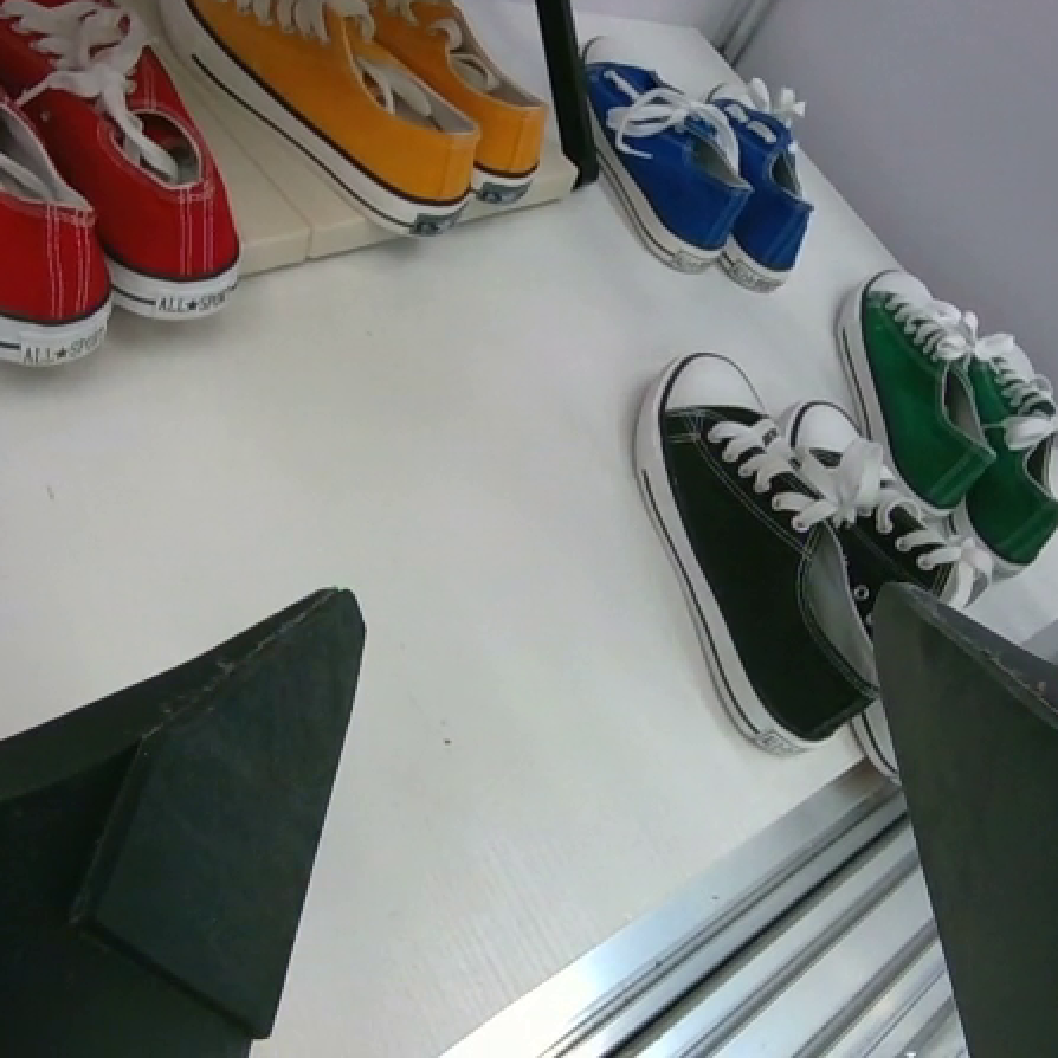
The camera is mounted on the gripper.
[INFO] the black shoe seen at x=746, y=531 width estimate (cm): 8.4
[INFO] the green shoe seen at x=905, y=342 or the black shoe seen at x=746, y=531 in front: black shoe
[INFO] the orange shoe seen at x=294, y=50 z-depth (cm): 52.2
